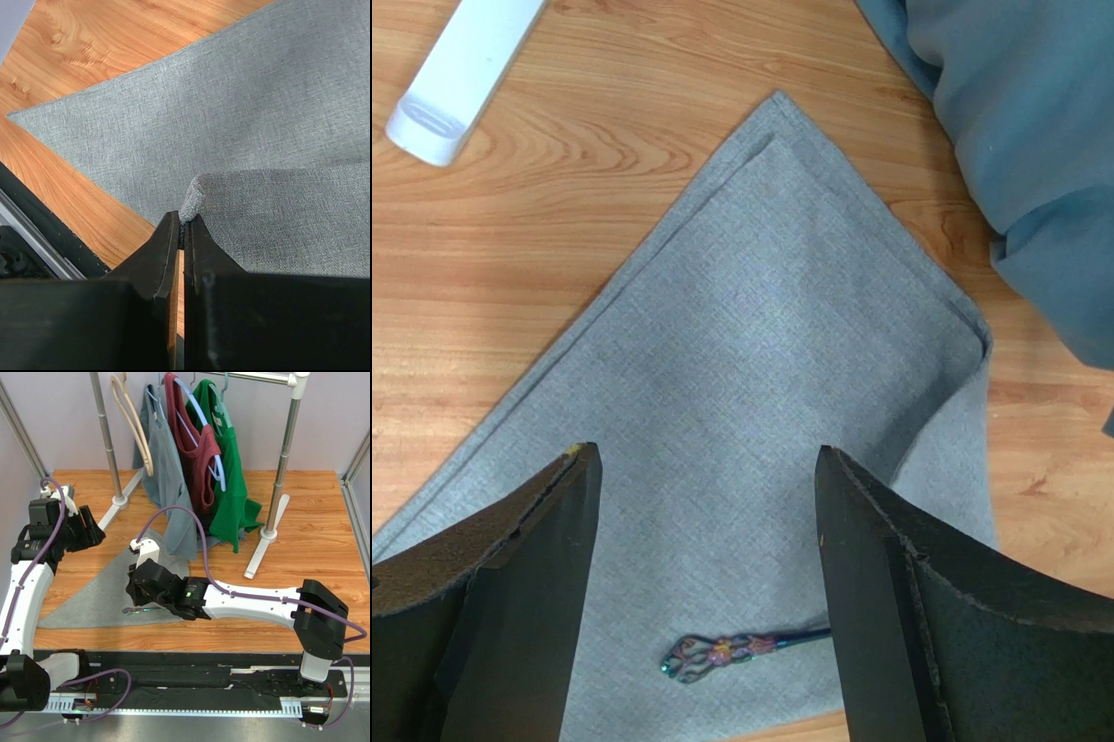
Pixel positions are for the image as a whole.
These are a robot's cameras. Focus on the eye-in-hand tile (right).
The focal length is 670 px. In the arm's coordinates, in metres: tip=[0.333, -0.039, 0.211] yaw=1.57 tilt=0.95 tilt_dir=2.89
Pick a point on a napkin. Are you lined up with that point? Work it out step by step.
Napkin: at (768, 355)
Going straight down, the gripper lands at: (578, 425)
Error right in the image ≈ 0.105 m
Error up in the image ≈ 0.038 m
Image right, in the arm's axes = (cos(yaw), sin(yaw)) = (cos(1.57), sin(1.57)) = (0.001, 1.000)
Image up, in the arm's axes = (-sin(yaw), cos(yaw)) = (-1.000, 0.001)
Move = error right × image right + error up × image up = 0.105 × (0.001, 1.000) + 0.038 × (-1.000, 0.001) = (-0.038, 0.105) m
Target = tip + move = (0.333, -0.039) + (-0.038, 0.105) = (0.295, 0.066) m
Distance to move = √((-0.038)² + 0.105²) = 0.112 m
Lined up (within 0.02 m)? 0.112 ≥ 0.02, so no
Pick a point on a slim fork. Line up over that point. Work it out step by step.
Slim fork: at (742, 650)
Going straight down, the gripper lands at: (578, 425)
Error right in the image ≈ 0.093 m
Error up in the image ≈ -0.125 m
Image right, in the arm's axes = (cos(yaw), sin(yaw)) = (cos(1.57), sin(1.57)) = (0.001, 1.000)
Image up, in the arm's axes = (-sin(yaw), cos(yaw)) = (-1.000, 0.001)
Move = error right × image right + error up × image up = 0.093 × (0.001, 1.000) + (-0.125) × (-1.000, 0.001) = (0.125, 0.093) m
Target = tip + move = (0.333, -0.039) + (0.125, 0.093) = (0.458, 0.054) m
Distance to move = √(0.125² + 0.093²) = 0.156 m
Already lined up (within 0.02 m)? 0.156 ≥ 0.02, so no
